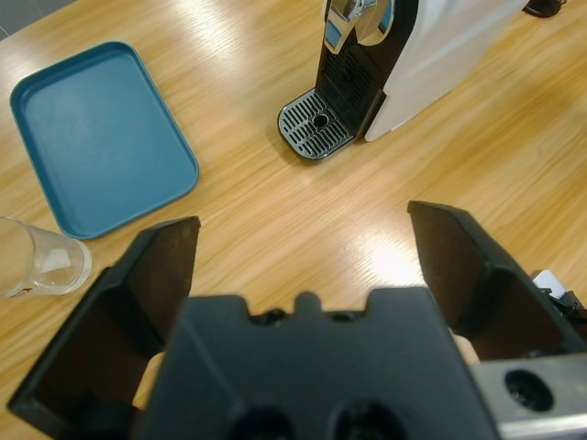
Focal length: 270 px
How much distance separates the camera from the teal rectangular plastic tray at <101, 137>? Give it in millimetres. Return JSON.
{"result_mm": 337}
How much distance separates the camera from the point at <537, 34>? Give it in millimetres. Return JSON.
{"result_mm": 435}
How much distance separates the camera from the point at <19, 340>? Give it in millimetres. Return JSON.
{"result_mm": 290}
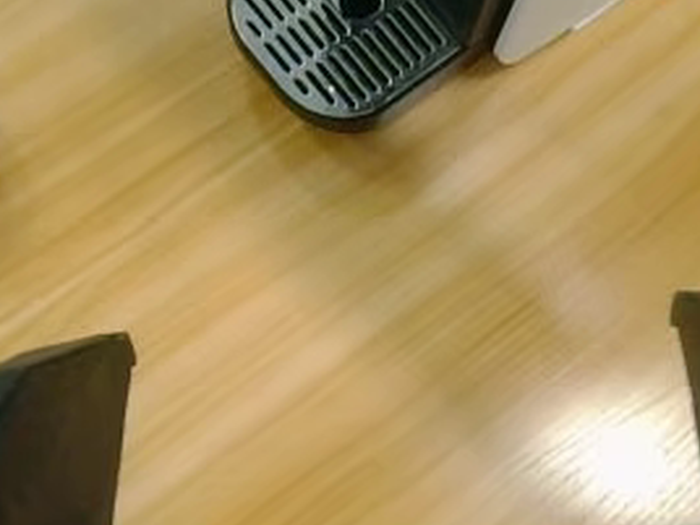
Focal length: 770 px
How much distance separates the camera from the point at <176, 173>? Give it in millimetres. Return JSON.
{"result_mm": 341}
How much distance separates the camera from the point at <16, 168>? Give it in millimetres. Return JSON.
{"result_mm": 335}
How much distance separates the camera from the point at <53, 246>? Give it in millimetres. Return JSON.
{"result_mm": 327}
